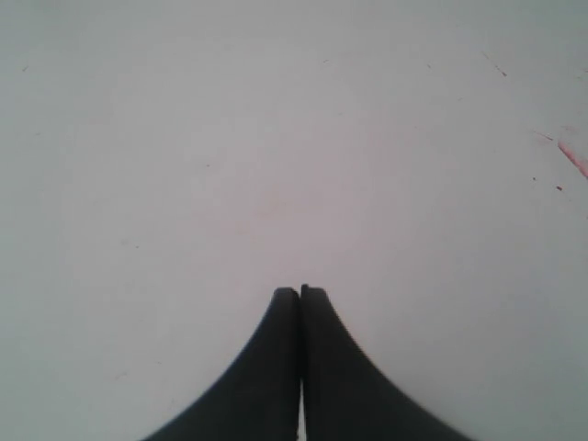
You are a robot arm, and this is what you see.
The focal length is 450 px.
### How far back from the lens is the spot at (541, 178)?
Approx. 11.4 in.

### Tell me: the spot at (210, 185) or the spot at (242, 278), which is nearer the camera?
The spot at (242, 278).

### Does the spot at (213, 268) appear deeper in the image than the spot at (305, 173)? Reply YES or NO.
NO.

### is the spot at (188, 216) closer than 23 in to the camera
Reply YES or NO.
YES.

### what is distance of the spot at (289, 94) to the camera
Approx. 14.4 in.

